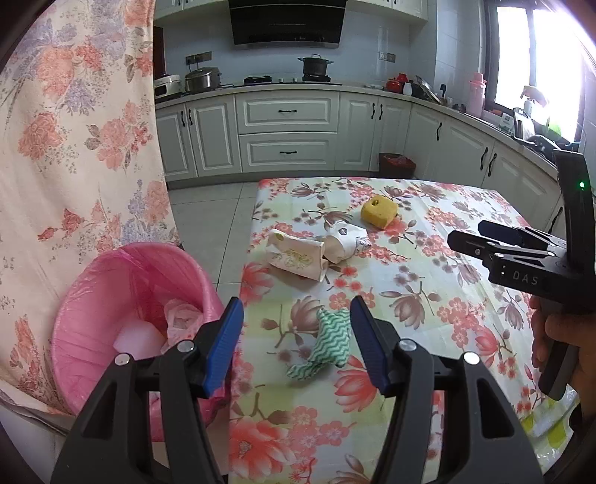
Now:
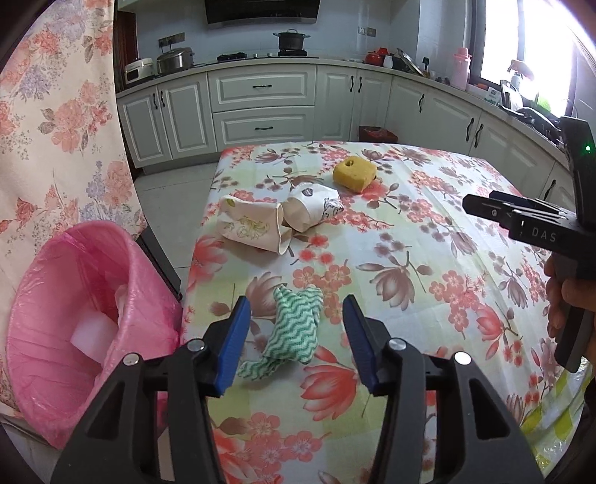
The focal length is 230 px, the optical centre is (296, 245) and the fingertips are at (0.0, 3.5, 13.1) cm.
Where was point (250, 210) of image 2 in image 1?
[297, 245]
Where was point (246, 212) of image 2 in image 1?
[293, 246]
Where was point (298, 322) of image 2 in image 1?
[337, 335]
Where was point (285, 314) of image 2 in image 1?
[327, 329]
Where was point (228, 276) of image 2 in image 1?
[275, 298]
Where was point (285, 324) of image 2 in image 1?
[328, 336]
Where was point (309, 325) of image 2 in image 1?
[344, 338]
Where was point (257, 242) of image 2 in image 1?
[301, 271]
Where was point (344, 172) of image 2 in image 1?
[370, 211]
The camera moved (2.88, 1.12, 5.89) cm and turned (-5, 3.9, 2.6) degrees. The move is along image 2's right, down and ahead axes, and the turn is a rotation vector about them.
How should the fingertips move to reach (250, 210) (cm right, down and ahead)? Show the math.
Match in image 1: (297, 245)
Lens distortion: small
With the camera's turn undone = (297, 245) rotated by (5, -3.9, -2.6) degrees = (281, 225)
Shift in x = 281 − 250 = 31 px
Pixels from centre = 281 − 296 = -15 px
Depth = (focal length × move right − pixels from centre × move ahead) ÷ shift = (230 × 2.88 − (-15) × 5.89) ÷ 31 = (662.4 − (-88.35)) ÷ 31 = 750.75 ÷ 31 = 24.2 cm
Right of the camera = (x − centre x) × depth ÷ focal length = (250 − 296) × 24.2 ÷ 230 = -4.8 cm
Down from the camera = (y − centre y) × depth ÷ focal length = (210 − 245) × 24.2 ÷ 230 = -3.7 cm
From the fingertips = (right, down, depth) − fingertips = (-4.8, -3.7, 24.2) − (0.0, 3.5, 13.1) = (-4.8, -7.2, 11.1) cm
Would closing now pinch that exact spot? no
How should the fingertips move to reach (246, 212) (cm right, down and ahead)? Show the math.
Match in image 1: (293, 246)
Lens distortion: small
With the camera's turn undone = (293, 246) rotated by (5, -3.9, -2.6) degrees = (277, 226)
Shift in x = 277 − 246 = 31 px
Pixels from centre = 277 − 296 = -19 px
Depth = (focal length × move right − pixels from centre × move ahead) ÷ shift = (230 × 2.88 − (-19) × 5.89) ÷ 31 = (662.4 − (-111.91)) ÷ 31 = 774.31 ÷ 31 = 25.0 cm
Right of the camera ≈ -5.6 cm
Down from the camera ≈ -3.7 cm
From the fingertips = (right, down, depth) − fingertips = (-5.6, -3.7, 25.0) − (0.0, 3.5, 13.1) = (-5.6, -7.2, 11.9) cm
Would closing now pinch that exact spot? no
